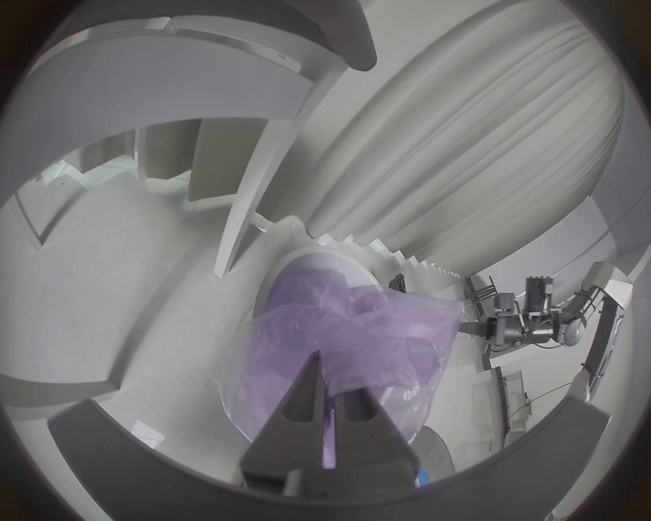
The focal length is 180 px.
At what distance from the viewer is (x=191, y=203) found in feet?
1.336

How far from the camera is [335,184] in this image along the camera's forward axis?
44.6 cm

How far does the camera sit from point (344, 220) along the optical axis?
0.606 meters

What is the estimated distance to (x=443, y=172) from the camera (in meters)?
0.453

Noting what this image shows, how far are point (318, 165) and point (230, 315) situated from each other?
413mm

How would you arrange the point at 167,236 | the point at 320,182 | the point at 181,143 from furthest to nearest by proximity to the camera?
the point at 320,182 > the point at 167,236 > the point at 181,143

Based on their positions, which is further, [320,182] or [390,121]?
[320,182]

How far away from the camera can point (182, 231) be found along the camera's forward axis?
0.357 metres

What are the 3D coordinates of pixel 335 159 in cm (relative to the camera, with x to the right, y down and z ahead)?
(2.7, -25.3, 40.6)

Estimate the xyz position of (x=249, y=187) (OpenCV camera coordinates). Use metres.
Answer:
(-0.094, -0.091, 0.197)

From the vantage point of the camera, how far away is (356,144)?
369mm

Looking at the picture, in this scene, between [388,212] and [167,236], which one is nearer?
[167,236]

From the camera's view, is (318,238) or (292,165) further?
(318,238)

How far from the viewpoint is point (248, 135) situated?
0.338 m

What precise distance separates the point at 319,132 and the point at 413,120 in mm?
212

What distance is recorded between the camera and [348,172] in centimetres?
41.6

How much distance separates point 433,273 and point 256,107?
157.5cm

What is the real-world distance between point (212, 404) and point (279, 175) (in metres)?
0.511

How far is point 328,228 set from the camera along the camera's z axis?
0.628 metres

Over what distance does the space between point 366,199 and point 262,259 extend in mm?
362

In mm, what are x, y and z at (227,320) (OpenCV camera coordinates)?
(-209, 128, 334)

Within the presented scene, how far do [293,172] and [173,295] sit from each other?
0.382 metres

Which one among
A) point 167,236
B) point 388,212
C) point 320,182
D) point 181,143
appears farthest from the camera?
point 388,212
